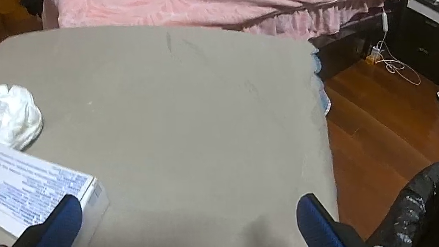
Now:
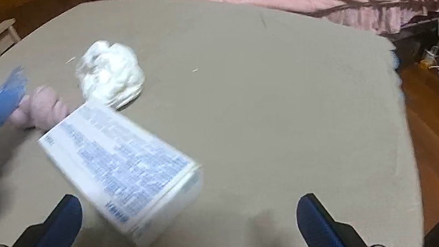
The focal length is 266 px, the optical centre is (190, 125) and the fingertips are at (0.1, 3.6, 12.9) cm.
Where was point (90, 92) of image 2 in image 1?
out of view
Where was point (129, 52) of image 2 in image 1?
[25, 93]
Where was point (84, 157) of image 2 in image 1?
out of view
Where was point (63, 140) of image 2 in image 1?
out of view
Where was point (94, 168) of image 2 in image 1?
[10, 205]
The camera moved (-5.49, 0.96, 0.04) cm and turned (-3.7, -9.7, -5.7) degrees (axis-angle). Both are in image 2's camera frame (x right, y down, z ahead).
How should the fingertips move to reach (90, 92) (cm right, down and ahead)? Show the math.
In image 1: out of view, so can't triangulate
Depth ≈ 21.5 cm
Right of the camera ≈ -8.6 cm
Down from the camera ≈ -2.8 cm
Offset = (right, down, depth) - fingertips = (-8.6, -2.8, 21.5) - (0.1, 3.6, 12.9) = (-8.7, -6.4, 8.6) cm
Would closing now pinch that exact spot? no
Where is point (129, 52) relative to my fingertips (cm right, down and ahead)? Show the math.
In image 1: (25, 93)
Lens distortion: too large to triangulate
Depth ≈ 23.0 cm
Right of the camera ≈ -5.5 cm
Down from the camera ≈ -6.5 cm
Offset = (right, down, depth) - fingertips = (-5.5, -6.5, 23.0) - (0.1, 3.6, 12.9) = (-5.6, -10.1, 10.1) cm
Would closing now pinch that exact spot? no
